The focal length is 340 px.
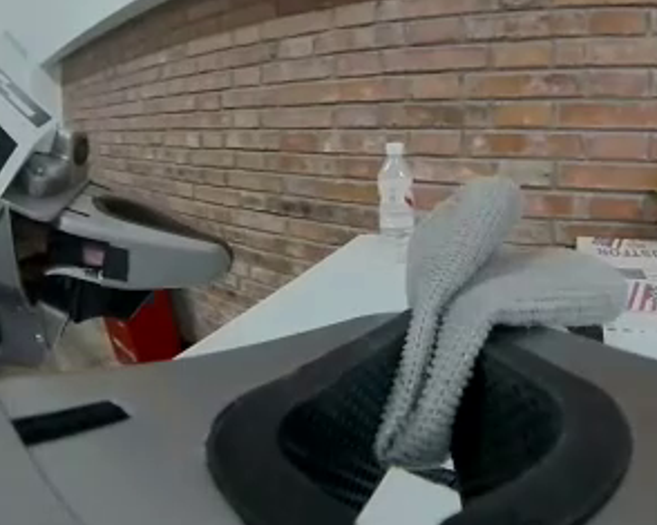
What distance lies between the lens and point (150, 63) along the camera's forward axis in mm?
1142

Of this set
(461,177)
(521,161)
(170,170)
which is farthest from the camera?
(170,170)

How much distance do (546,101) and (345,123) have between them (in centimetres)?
45.0

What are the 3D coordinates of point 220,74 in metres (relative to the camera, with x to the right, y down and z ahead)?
(-0.356, -0.534, 0.928)

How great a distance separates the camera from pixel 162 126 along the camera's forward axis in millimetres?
1200

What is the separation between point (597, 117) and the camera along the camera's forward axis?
0.432m

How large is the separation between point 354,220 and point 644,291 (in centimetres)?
62.2

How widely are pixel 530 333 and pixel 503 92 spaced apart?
0.603m

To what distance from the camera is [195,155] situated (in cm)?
111.9

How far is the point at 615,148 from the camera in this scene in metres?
0.436

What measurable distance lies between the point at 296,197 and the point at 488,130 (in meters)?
0.531

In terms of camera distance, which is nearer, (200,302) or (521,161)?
(521,161)

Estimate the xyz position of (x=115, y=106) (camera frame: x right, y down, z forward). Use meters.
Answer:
(-1.029, -0.632, 1.412)

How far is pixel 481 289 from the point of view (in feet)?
0.297

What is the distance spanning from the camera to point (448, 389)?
0.082m

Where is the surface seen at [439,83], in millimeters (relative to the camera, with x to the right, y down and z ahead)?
(211, -348, 576)

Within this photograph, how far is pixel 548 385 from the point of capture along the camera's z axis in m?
0.064

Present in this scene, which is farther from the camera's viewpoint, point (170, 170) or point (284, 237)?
point (170, 170)

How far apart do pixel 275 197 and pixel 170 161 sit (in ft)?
1.796

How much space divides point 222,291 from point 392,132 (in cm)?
88.9

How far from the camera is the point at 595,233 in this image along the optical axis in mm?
521

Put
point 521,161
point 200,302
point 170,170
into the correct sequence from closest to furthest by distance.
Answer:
point 521,161 < point 170,170 < point 200,302

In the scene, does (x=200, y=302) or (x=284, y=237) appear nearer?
(x=284, y=237)
